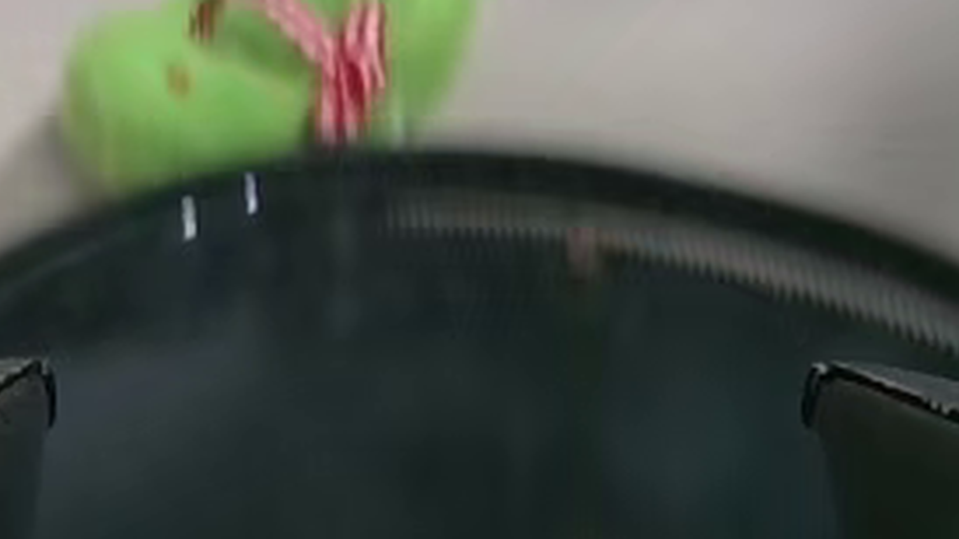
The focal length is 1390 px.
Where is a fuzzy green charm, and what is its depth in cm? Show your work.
Pixel: (246, 71)
Opposite edges: (69, 84), (473, 13)
Apparent size = sqrt((473 - 69)^2 + (84 - 13)^2) = 410 px
True size: about 6.6 cm
Depth = focal length * true size / apparent size = 1390 * 6.6 / 410 = 22.4 cm
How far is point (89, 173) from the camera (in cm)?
21.9
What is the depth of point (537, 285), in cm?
18.8
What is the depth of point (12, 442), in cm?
9.4
